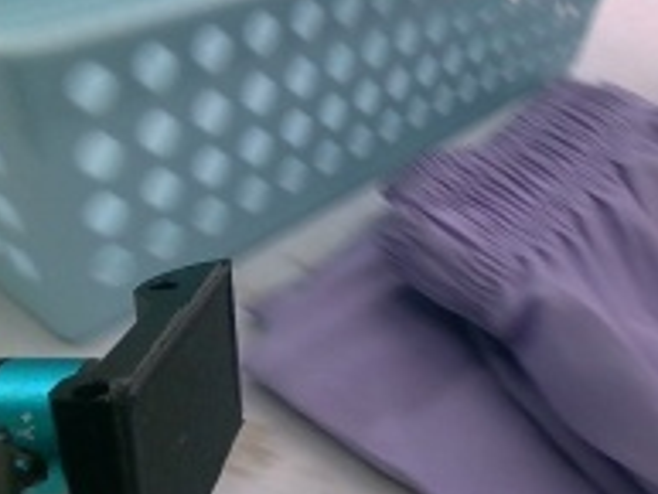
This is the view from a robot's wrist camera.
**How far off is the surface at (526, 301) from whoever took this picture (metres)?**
0.176

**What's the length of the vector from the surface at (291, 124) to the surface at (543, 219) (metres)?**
0.075

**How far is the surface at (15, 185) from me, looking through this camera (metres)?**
0.161

